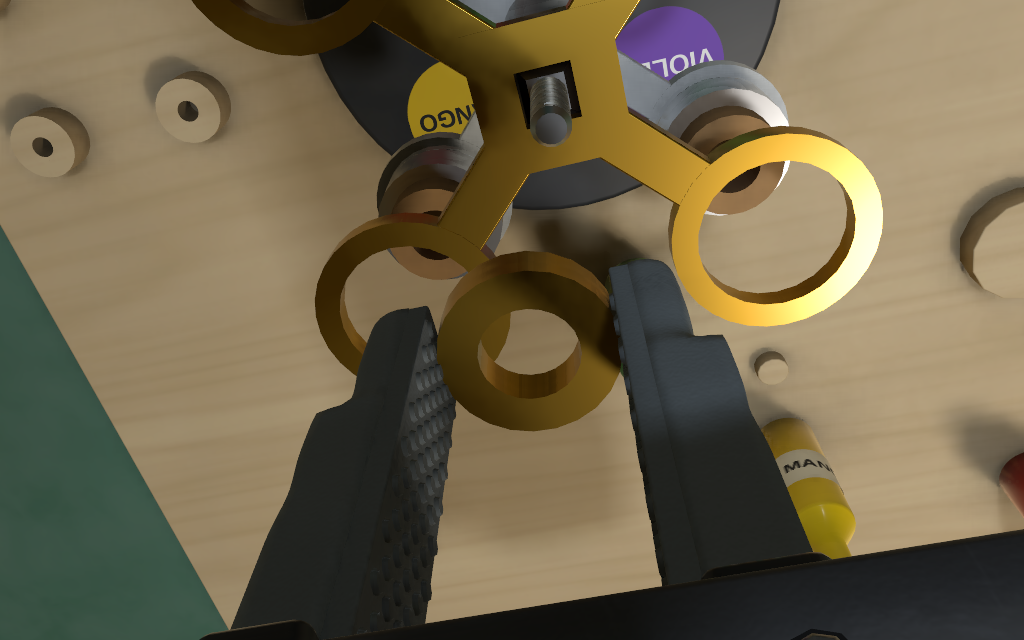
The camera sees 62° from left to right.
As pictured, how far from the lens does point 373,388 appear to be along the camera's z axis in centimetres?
12.7

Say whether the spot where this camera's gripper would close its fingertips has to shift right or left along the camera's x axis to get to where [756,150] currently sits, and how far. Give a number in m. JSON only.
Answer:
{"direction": "right", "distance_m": 0.051}

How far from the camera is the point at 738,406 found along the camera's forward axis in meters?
0.103

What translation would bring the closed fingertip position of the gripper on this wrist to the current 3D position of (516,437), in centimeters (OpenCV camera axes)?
(-0.1, 6.2, 31.4)

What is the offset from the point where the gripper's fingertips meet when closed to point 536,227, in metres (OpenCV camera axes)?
(0.009, -0.047, 0.254)

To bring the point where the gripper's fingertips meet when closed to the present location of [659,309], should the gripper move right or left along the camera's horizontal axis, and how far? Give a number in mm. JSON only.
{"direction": "right", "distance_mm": 19}

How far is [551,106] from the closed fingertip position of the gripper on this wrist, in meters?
0.043

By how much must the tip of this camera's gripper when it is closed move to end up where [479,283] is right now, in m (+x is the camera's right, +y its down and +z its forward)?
(-0.008, -0.008, -0.013)

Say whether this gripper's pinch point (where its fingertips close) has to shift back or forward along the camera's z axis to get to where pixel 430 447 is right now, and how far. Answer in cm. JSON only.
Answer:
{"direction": "back", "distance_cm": 2.1}

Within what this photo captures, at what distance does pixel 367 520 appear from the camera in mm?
101

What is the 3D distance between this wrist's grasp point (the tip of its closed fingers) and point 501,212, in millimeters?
51

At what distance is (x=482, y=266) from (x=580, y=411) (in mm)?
31

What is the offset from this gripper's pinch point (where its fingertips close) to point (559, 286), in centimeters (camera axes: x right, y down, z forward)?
(0.5, -0.8, -1.3)

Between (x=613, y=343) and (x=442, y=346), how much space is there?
0.029m

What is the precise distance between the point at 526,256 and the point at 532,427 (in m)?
0.032

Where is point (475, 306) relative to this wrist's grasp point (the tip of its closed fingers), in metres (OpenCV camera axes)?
(-0.009, -0.005, -0.011)

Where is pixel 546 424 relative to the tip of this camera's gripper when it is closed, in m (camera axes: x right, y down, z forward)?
(0.003, 0.016, 0.000)

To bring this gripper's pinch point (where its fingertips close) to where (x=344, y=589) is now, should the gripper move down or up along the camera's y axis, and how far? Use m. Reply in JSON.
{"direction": "down", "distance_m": 0.027}

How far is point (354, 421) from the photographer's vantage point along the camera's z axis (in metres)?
0.119

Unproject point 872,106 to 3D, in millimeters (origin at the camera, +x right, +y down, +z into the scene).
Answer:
(160, -95, 376)
